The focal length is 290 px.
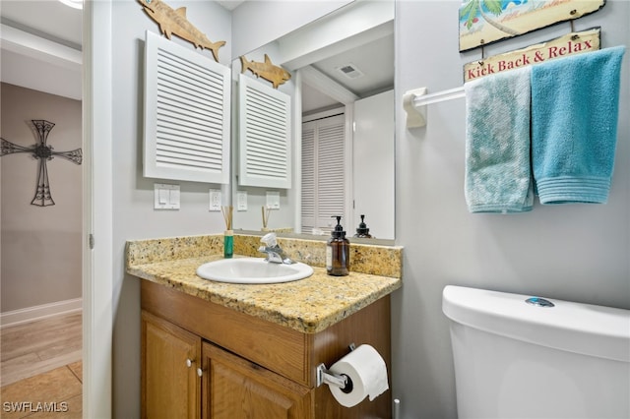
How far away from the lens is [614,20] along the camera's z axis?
2.42 feet

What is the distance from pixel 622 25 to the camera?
2.39ft

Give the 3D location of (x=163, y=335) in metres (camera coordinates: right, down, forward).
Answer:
(-0.60, 0.50, 1.13)

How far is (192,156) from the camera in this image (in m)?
1.44

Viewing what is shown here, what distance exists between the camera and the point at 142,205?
1.30 meters

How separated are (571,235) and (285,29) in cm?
146

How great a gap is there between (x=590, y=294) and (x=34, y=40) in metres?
3.23

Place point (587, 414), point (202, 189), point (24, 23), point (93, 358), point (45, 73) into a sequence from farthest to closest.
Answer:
point (45, 73) → point (24, 23) → point (202, 189) → point (93, 358) → point (587, 414)

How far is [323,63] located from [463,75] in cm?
61

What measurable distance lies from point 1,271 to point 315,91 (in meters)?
3.38

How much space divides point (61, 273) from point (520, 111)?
4.05 m

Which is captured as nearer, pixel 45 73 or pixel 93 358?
pixel 93 358

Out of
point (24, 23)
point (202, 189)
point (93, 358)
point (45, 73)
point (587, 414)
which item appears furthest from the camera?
point (45, 73)

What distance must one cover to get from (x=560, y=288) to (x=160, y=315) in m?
1.37

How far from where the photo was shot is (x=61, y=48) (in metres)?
2.11

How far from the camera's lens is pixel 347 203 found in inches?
46.7

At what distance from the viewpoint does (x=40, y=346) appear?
2.27m

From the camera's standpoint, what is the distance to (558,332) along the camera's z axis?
62 centimetres

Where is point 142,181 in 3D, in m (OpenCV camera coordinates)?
(-0.79, -0.13, 1.31)

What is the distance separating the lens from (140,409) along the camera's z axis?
1292 millimetres

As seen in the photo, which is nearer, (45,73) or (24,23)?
(24,23)

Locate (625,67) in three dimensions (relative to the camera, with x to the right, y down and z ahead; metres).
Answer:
(0.79, -0.36, 0.73)
